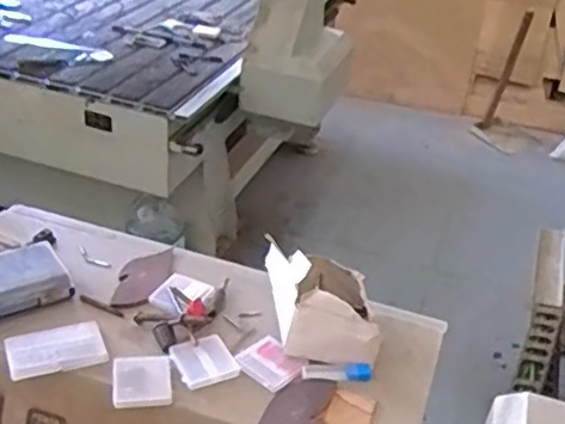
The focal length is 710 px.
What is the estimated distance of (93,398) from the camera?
0.640 m

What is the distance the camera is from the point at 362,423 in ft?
2.056

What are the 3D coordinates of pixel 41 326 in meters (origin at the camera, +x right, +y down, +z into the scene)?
(-0.244, 0.116, 0.708)

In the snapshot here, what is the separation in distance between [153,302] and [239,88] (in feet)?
5.451

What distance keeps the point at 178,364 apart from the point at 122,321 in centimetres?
9.9

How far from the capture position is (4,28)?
101.26 inches

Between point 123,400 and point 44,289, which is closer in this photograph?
point 123,400

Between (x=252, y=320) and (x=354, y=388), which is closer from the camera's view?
(x=354, y=388)

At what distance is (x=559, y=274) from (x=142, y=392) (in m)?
2.028

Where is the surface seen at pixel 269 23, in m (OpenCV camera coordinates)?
(-0.042, -0.585, 2.330)

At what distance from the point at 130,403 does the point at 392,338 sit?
279mm

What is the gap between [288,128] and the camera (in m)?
2.490

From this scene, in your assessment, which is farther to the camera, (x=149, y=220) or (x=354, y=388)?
(x=149, y=220)

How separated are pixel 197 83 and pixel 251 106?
0.607 ft

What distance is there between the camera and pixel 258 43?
2333 mm

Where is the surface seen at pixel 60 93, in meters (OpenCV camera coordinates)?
(-0.653, -0.340, 2.146)

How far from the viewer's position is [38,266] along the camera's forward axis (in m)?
0.736

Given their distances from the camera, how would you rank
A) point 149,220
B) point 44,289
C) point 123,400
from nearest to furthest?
point 123,400
point 44,289
point 149,220

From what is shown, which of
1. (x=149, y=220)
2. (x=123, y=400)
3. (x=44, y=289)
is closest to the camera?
(x=123, y=400)

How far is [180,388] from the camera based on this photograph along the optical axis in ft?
2.113

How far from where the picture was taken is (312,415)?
624 mm

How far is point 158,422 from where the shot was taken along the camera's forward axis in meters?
0.628

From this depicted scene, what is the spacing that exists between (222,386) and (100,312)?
167 millimetres
